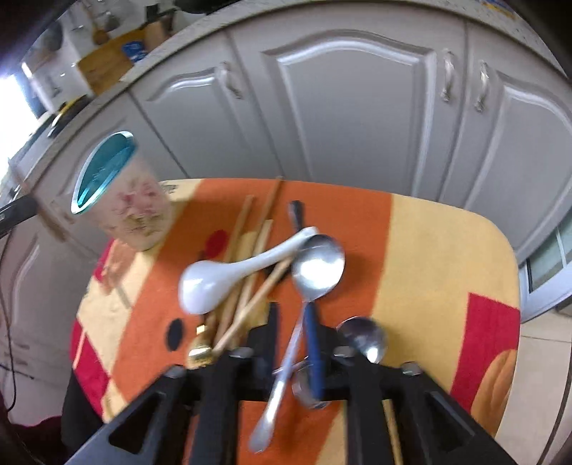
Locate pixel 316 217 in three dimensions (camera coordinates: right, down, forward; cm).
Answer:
(2.8, -3.6, 21.5)

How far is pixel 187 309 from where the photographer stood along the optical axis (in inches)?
6.94

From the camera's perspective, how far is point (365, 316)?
6.19 inches

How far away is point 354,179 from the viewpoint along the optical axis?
0.544 metres

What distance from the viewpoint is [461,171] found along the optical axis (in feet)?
1.183

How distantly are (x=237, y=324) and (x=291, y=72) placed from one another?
453 mm

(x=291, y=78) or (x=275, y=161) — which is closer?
(x=291, y=78)

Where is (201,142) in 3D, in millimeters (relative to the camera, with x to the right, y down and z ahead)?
(-280, -360, 608)

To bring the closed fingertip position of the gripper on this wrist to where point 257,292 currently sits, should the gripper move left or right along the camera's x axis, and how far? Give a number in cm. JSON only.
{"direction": "left", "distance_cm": 2.8}

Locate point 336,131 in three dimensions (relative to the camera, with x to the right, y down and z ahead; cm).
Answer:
(10.8, -27.5, 43.2)

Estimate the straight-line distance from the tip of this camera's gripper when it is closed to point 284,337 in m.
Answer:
0.048

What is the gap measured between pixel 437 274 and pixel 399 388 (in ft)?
0.434

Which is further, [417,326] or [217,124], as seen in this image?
[217,124]

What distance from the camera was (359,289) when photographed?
0.169 metres

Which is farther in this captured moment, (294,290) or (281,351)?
(294,290)

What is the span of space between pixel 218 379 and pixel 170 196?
32.6 centimetres

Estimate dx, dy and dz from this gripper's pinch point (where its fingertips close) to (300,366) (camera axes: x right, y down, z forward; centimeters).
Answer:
(0.8, 4.6, 1.8)

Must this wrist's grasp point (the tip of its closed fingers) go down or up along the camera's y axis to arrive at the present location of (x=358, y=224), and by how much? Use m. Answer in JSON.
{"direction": "up", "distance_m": 0.064}

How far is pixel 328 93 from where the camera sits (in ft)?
1.156

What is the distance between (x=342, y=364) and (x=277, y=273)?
122 millimetres

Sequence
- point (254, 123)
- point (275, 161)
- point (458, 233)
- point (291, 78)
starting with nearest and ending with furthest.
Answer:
1. point (458, 233)
2. point (291, 78)
3. point (254, 123)
4. point (275, 161)

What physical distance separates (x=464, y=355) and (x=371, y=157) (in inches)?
18.15

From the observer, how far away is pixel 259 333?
9.2cm

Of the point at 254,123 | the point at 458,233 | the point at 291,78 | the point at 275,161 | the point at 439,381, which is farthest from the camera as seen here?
the point at 275,161

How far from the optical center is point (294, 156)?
1.817 ft

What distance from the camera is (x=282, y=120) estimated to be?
45.8 cm

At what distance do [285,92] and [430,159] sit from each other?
1.150 ft
